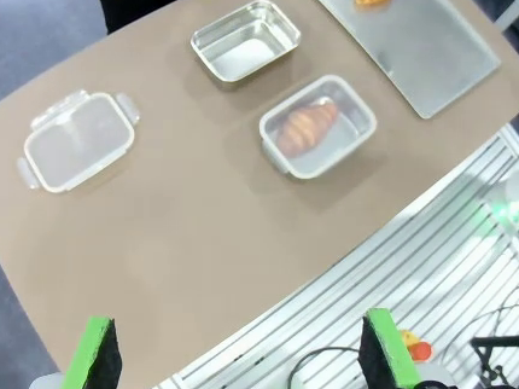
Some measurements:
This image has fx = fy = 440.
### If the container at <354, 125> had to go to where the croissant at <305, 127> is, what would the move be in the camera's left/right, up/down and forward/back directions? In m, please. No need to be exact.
left: 0.10, down: 0.01, back: 0.04

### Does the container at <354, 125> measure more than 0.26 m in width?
no

